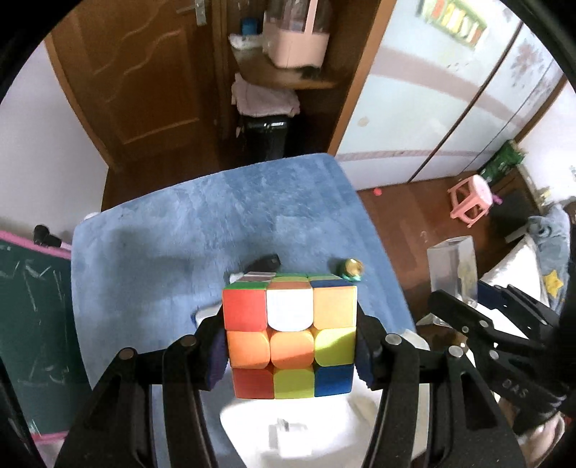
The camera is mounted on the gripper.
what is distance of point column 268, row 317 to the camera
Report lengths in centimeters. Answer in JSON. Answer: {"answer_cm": 8.8}
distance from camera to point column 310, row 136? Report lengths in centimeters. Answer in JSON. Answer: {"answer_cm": 89.3}
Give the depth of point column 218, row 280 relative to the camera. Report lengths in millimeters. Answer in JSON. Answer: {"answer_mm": 351}
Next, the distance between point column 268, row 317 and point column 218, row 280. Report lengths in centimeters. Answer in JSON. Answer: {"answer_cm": 28.6}
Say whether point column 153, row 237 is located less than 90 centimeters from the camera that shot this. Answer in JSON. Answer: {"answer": true}
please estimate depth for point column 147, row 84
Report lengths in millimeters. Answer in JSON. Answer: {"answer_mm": 750}
